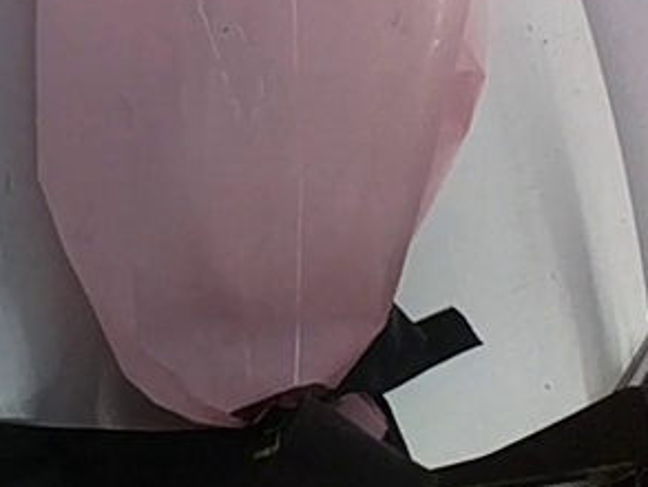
**Question:** Can you tell me whether point (414, 397) or the paper at (239, 98) is closer to the camera? Tell me briefly.
**Answer:** Closer: the paper at (239, 98)

**Question:** Can you tell me whether point (562, 335) or point (164, 353) is closer to the camera? Tell me briefly.
**Answer:** Closer: point (164, 353)

**Question:** Can you tell me whether point (354, 195) or point (505, 209) is closer to the camera? Tell me briefly.
**Answer:** Closer: point (354, 195)

**Question:** Can you tell me whether point (507, 251) or point (7, 286) is closer to the camera? Tell me briefly.
**Answer:** Closer: point (7, 286)

